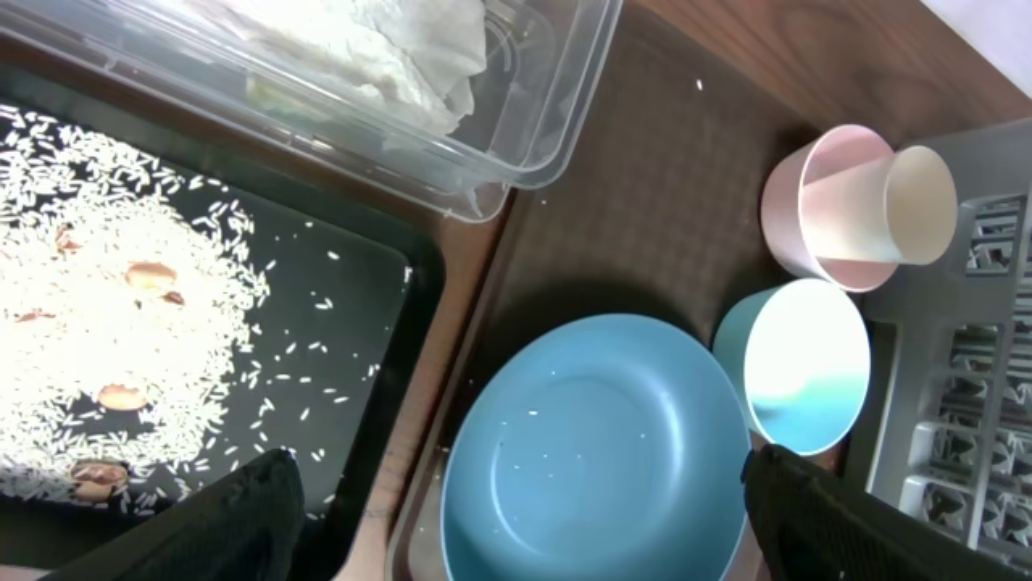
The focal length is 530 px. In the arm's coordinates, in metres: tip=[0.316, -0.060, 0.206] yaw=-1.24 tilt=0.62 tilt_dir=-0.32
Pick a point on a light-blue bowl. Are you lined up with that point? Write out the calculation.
Light-blue bowl: pixel (790, 344)
Going straight down, the gripper lands at: (366, 359)
Error right in the picture: about 0.307 m
Error up in the picture: about 0.004 m
Picture right, in the arm's axes = (cos(yaw), sin(yaw)) = (cos(-1.24), sin(-1.24)) = (0.325, -0.946)
Picture up, in the arm's axes = (-sin(yaw), cos(yaw)) = (0.946, 0.325)
Move = error right * picture right + error up * picture up = 0.307 * (0.325, -0.946) + 0.004 * (0.946, 0.325) = (0.104, -0.289) m
Goal = tip + move = (0.316, -0.060) + (0.104, -0.289) = (0.420, -0.349) m
Distance to move = sqrt(0.104^2 + (-0.289)^2) = 0.307 m
Lined up (within 0.02 m)? 0.307 >= 0.02, so no
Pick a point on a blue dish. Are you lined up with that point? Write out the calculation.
Blue dish: pixel (592, 486)
Going straight down, the gripper lands at: (366, 359)
Error right in the picture: about 0.141 m
Error up in the picture: about -0.084 m
Picture right, in the arm's axes = (cos(yaw), sin(yaw)) = (cos(-1.24), sin(-1.24)) = (0.325, -0.946)
Picture up, in the arm's axes = (-sin(yaw), cos(yaw)) = (0.946, 0.325)
Move = error right * picture right + error up * picture up = 0.141 * (0.325, -0.946) + (-0.084) * (0.946, 0.325) = (-0.034, -0.161) m
Goal = tip + move = (0.316, -0.060) + (-0.034, -0.161) = (0.282, -0.221) m
Distance to move = sqrt((-0.034)^2 + (-0.161)^2) = 0.165 m
Lined up (within 0.02 m)? 0.165 >= 0.02, so no
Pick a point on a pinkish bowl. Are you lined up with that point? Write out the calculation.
Pinkish bowl: pixel (850, 144)
Going straight down, the gripper lands at: (366, 359)
Error right in the picture: about 0.338 m
Error up in the picture: about 0.153 m
Picture right, in the arm's axes = (cos(yaw), sin(yaw)) = (cos(-1.24), sin(-1.24)) = (0.325, -0.946)
Picture up, in the arm's axes = (-sin(yaw), cos(yaw)) = (0.946, 0.325)
Move = error right * picture right + error up * picture up = 0.338 * (0.325, -0.946) + 0.153 * (0.946, 0.325) = (0.255, -0.270) m
Goal = tip + move = (0.316, -0.060) + (0.255, -0.270) = (0.571, -0.330) m
Distance to move = sqrt(0.255^2 + (-0.270)^2) = 0.371 m
Lined up (within 0.02 m)? 0.371 >= 0.02, so no
